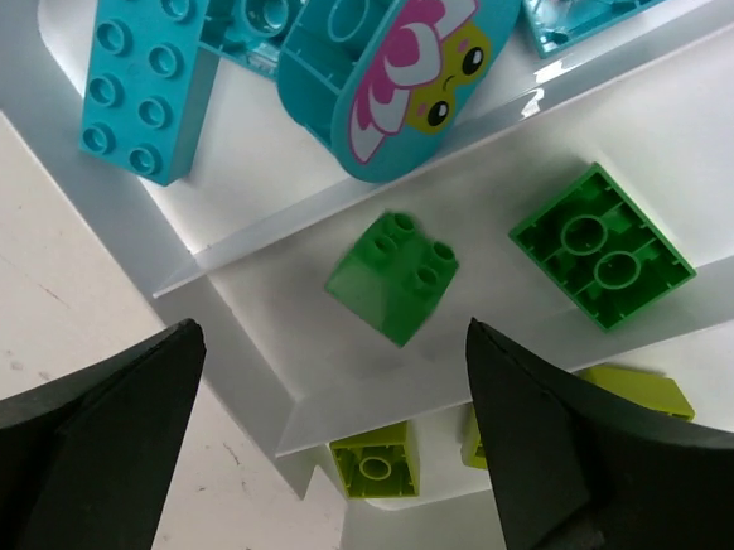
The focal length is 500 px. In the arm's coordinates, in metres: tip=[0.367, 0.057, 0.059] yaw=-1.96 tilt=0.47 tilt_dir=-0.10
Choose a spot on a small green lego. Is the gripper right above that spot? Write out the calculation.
Small green lego: at (394, 275)
Where the gripper would land: (355, 270)
Gap right in the image ≈ 0.017 m
Gap up in the image ≈ 0.017 m
Image right, in the arm's axes = (cos(yaw), sin(yaw)) = (cos(-1.96), sin(-1.96)) = (-0.379, -0.925)
Image up, in the arm's axes = (-sin(yaw), cos(yaw)) = (0.925, -0.379)
Move = gap right × image right + gap up × image up = 0.017 × (-0.379, -0.925) + 0.017 × (0.925, -0.379) = (0.009, -0.022) m
Target = tip + move = (0.367, 0.057) + (0.009, -0.022) = (0.376, 0.035) m
Distance to move = √(0.009² + (-0.022)²) = 0.024 m
Lined up (within 0.02 m)? 0.024 ≥ 0.02, so no
